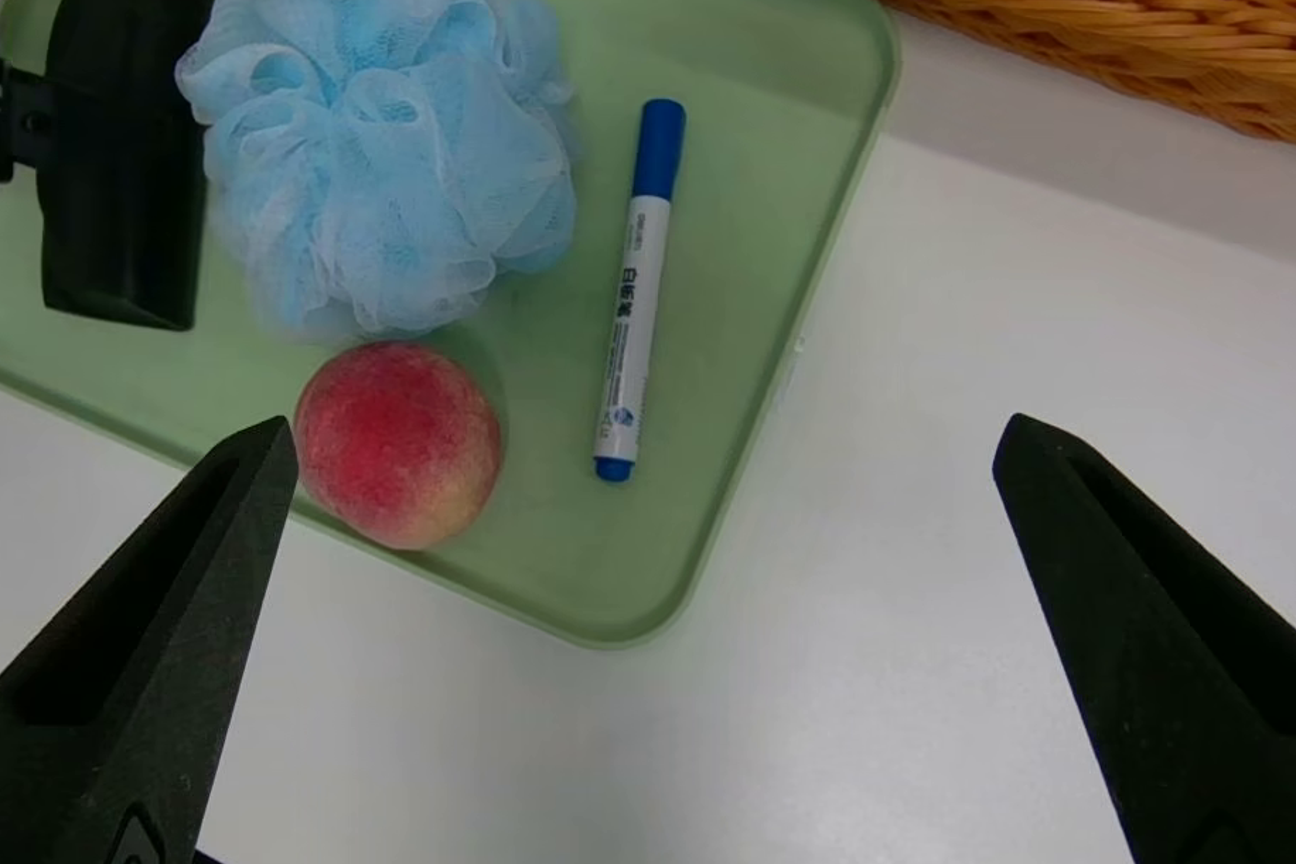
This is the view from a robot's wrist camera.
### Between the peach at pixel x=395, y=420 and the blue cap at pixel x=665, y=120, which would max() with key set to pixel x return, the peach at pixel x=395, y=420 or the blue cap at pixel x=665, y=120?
The blue cap

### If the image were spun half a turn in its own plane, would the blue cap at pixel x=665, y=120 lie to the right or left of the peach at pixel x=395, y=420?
Left

